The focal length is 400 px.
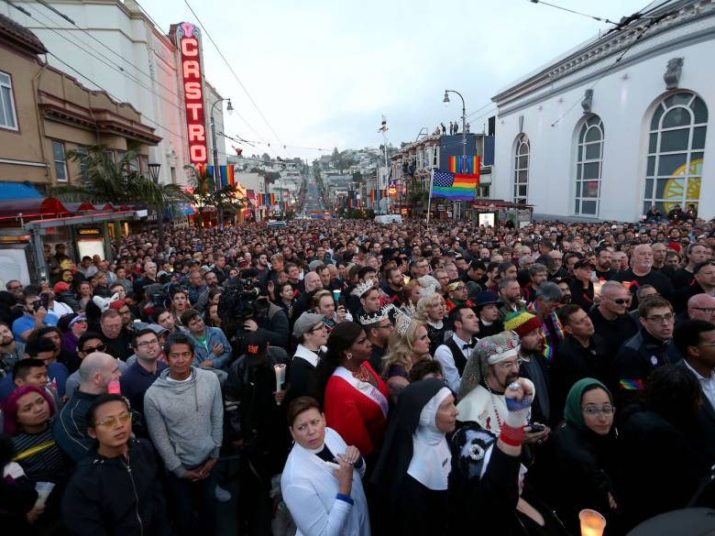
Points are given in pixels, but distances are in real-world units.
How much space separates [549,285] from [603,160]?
30.5 meters

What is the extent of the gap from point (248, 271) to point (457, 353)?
6.07 meters

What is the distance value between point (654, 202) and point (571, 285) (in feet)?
81.5

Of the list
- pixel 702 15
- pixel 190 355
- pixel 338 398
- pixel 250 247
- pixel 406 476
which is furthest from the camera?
pixel 702 15

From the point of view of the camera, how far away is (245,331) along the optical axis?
480cm

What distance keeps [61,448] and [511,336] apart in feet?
11.0

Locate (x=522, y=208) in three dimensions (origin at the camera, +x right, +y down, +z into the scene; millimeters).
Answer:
(11824, -4272, 28382)

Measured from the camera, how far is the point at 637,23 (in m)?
23.1

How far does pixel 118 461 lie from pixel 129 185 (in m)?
18.7

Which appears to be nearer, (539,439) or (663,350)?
(539,439)

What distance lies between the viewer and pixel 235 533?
12.5 ft

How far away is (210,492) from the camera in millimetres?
3585

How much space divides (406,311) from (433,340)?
113 centimetres

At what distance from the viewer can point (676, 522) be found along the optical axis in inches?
46.5

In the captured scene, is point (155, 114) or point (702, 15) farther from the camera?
point (155, 114)

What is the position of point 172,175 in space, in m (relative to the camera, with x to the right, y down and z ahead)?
(-15.97, -8.00, 34.64)

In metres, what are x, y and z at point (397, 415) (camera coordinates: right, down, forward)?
(0.25, 0.91, 2.45)

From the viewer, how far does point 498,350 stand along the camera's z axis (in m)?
2.85

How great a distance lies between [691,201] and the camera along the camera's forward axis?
76.0 ft

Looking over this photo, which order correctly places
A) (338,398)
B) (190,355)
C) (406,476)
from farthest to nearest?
(190,355)
(338,398)
(406,476)

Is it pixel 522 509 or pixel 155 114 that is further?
pixel 155 114

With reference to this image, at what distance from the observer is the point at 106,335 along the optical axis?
497 centimetres

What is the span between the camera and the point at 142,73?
29.6m
